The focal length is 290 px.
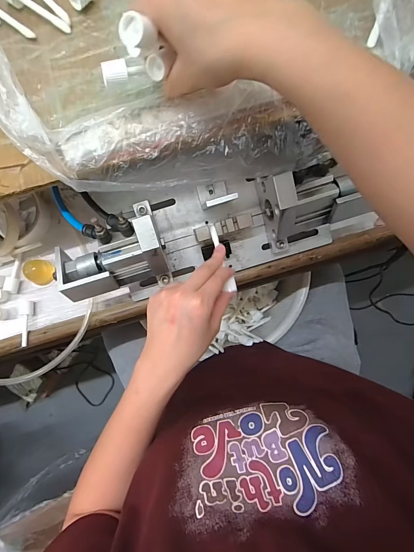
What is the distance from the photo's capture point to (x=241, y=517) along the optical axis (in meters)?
0.192

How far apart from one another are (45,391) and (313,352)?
0.974 metres

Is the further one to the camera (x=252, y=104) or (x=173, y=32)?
(x=252, y=104)

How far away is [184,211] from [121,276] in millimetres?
117

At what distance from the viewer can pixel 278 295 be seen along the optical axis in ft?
2.203

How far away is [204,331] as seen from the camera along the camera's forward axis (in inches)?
11.12

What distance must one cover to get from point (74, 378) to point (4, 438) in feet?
1.149

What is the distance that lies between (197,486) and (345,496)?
10.2 centimetres

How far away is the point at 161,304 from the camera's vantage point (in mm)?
286

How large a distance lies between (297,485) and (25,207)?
1.574ft

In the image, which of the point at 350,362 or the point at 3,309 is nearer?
the point at 3,309

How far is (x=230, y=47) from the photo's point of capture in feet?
0.657

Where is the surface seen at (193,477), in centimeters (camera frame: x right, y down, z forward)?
(-1.1, 16.0, 22.1)

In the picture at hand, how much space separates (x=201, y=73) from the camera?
0.224m

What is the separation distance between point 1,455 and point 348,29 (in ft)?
4.842

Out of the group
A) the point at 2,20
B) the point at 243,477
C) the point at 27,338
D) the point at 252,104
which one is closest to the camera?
the point at 243,477

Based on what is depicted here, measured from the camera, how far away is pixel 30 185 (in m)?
0.279

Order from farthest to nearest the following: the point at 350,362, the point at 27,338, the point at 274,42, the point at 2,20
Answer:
the point at 350,362 > the point at 27,338 > the point at 2,20 > the point at 274,42

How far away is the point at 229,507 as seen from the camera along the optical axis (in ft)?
0.646

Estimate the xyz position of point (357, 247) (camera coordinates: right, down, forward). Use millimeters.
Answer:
(206, -37, 424)

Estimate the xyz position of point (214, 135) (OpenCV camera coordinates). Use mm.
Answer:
(5, -125, 272)

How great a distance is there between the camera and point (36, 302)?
1.319ft

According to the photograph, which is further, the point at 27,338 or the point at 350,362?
the point at 350,362
